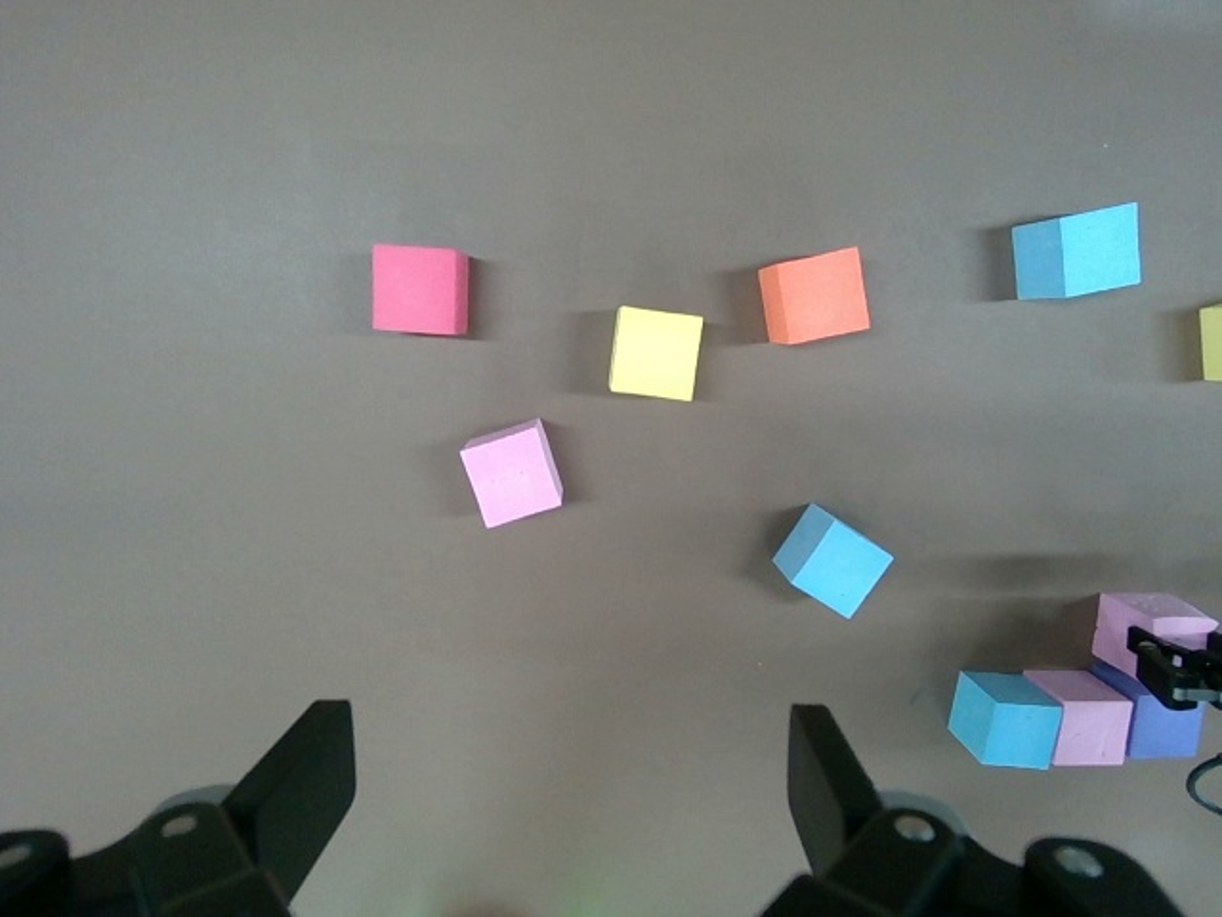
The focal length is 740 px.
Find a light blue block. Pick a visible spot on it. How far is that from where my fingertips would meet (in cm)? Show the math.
Where the fingertips would meet: at (570, 746), depth ≈ 16.4 cm
Light blue block: at (1003, 717), depth ≈ 62.1 cm
Forward = object depth − fingertip depth = 62.1 − 16.4 = 45.7 cm
Right of the fingertips ≈ 33.7 cm
Down from the fingertips ≈ 15.0 cm
Distance = √(forward² + right² + down²) = √(45.7² + 33.7² + 15.0²) = 58.7 cm
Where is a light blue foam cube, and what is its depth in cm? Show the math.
Pixel: (829, 562)
Opposite edges: (790, 535), (871, 589)
Size in pixels = √((871 − 790)² + (589 − 535)²) = 97 px
Physical size ≈ 7.6 cm
Depth = focal length × physical size / size in pixels = 740 × 7.6 / 97 = 58.0 cm
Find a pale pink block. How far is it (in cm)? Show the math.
Pixel: (1096, 717)
Opposite edges: (1078, 671), (1078, 765)
Size in pixels = 765 − 671 = 94 px
Physical size ≈ 8.1 cm
Depth = focal length × physical size / size in pixels = 740 × 8.1 / 94 = 63.8 cm
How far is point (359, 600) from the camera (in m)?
0.63
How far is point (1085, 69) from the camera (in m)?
0.58
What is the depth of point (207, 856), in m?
0.10
